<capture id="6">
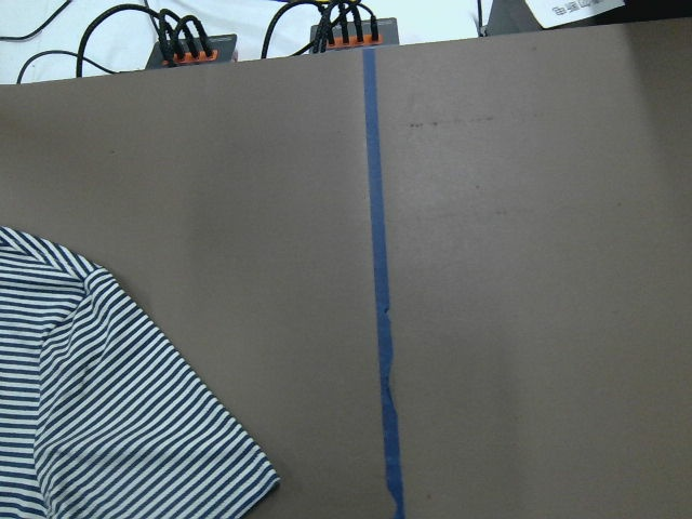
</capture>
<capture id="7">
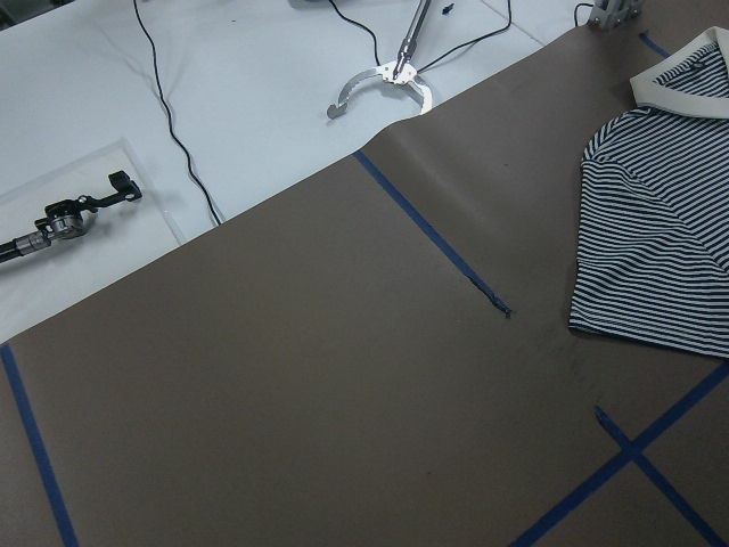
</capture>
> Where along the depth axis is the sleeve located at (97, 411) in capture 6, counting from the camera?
Roughly 35 cm from the viewpoint.
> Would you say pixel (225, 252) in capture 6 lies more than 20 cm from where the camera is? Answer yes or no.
Yes.
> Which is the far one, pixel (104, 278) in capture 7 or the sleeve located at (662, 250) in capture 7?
My answer is pixel (104, 278) in capture 7.
